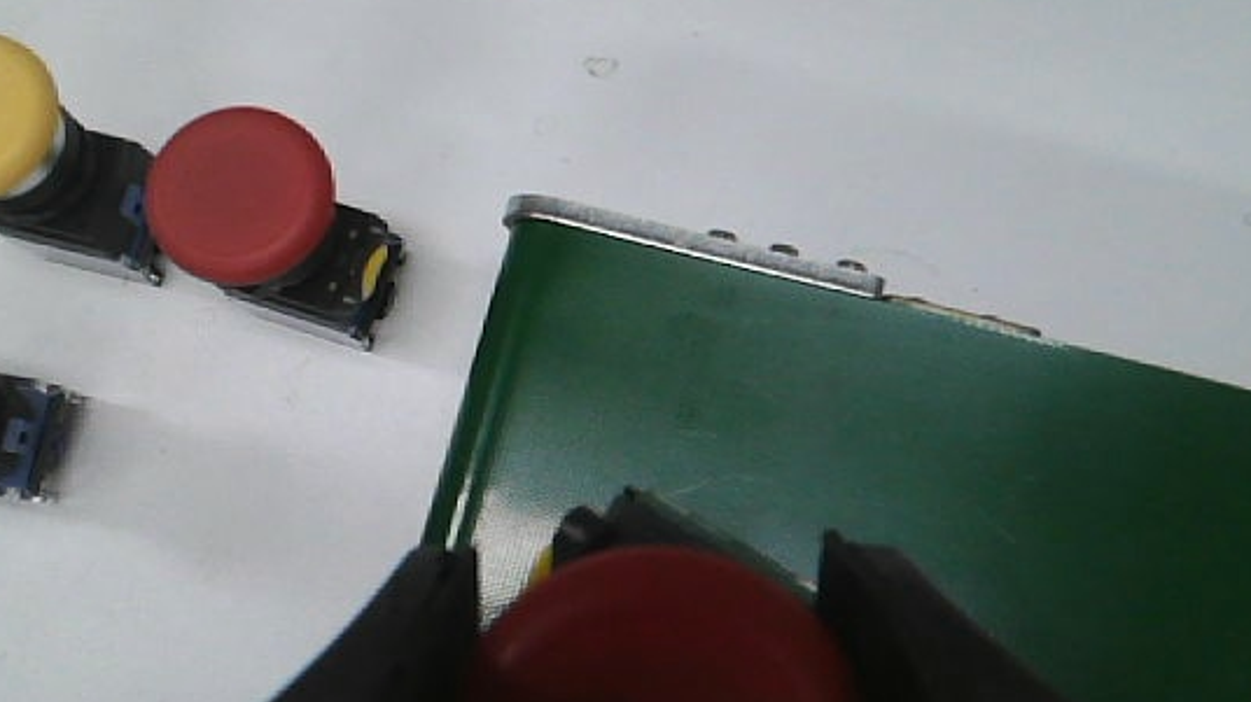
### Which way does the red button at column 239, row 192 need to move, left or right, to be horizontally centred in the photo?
right

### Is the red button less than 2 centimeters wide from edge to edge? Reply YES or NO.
NO

